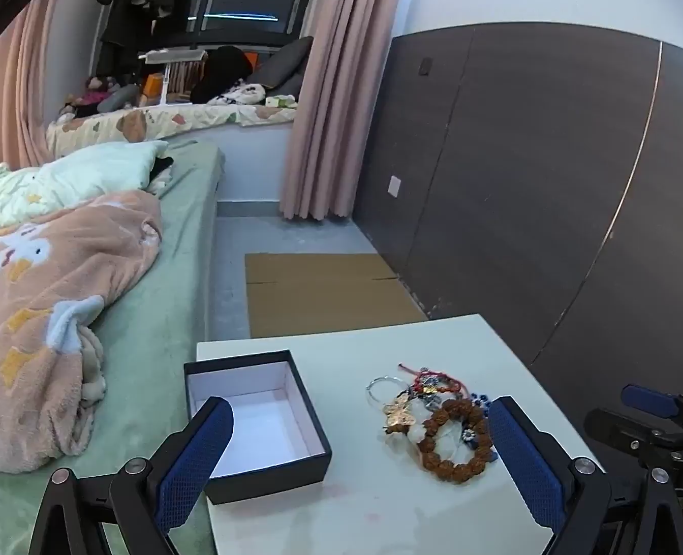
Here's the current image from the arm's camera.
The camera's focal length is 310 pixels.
The point at (483, 282) and the point at (122, 433) differ in depth, and the closer of them is the point at (122, 433).
The point at (531, 405) is at a depth of 339 millimetres.
Measured from the camera, the point at (353, 272) is 1430 millimetres away.
The distance between the lens and the point at (307, 281) is 1310 millimetres.
The point at (275, 352) is at a depth of 287 millimetres.
Measured point to point, the point at (275, 352) and the point at (483, 282) are 837 millimetres apart.
